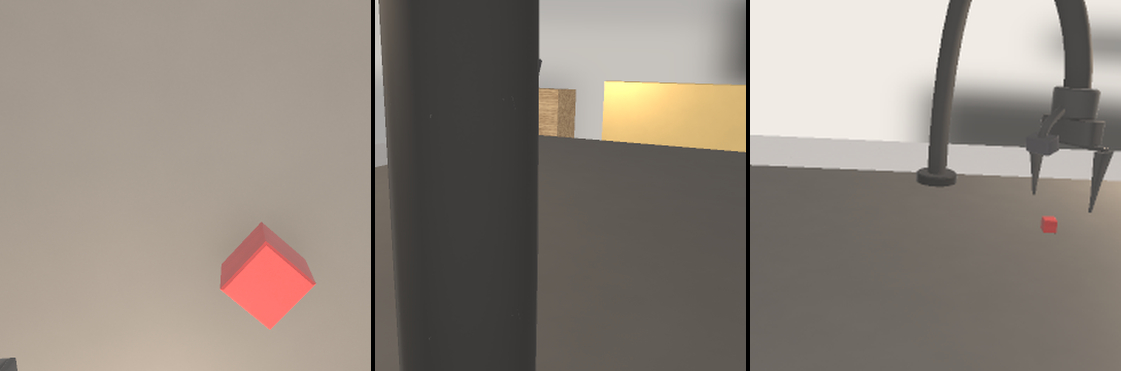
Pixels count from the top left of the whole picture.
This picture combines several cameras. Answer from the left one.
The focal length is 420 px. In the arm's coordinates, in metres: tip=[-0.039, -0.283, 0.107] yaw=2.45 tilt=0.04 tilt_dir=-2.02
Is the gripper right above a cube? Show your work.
Cube: pixel (266, 276)
Spot straight below the gripper: (228, 276)
Error right in the picture ≈ 0.012 m
Error up in the picture ≈ 0.010 m
Picture right, in the arm's axes = (cos(yaw), sin(yaw)) = (cos(2.45), sin(2.45)) = (-0.770, 0.638)
Picture up, in the arm's axes = (-sin(yaw), cos(yaw)) = (-0.638, -0.770)
Move = error right * picture right + error up * picture up = 0.012 * (-0.770, 0.638) + 0.010 * (-0.638, -0.770) = (-0.016, 0.000) m
Target = tip + move = (-0.039, -0.283) + (-0.016, 0.000) = (-0.055, -0.283) m
Distance to move = sqrt((-0.016)^2 + 0.000^2) = 0.016 m
Lined up (within 0.02 m)? 0.016 < 0.02, so yes
